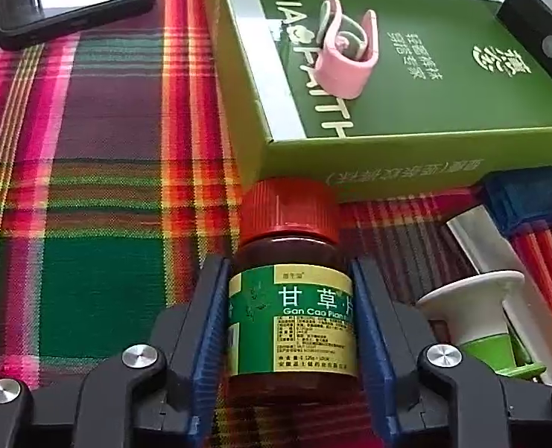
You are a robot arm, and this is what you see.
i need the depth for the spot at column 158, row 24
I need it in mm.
175 mm
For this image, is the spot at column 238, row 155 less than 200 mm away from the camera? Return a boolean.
true
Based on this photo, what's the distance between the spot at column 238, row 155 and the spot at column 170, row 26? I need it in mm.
76 mm
